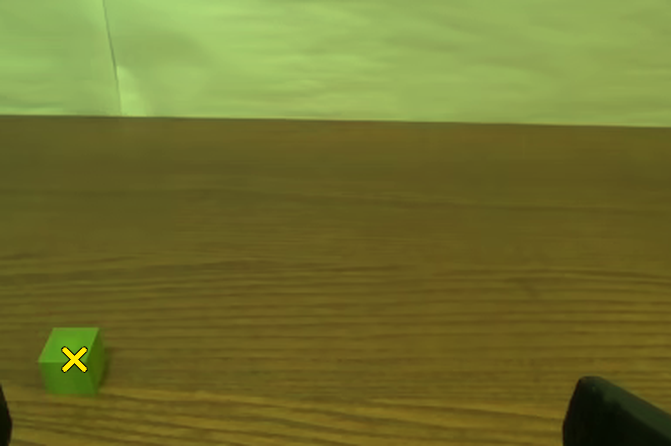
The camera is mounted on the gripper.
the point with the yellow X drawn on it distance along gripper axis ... 16 cm
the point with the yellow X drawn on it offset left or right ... 12 cm to the left
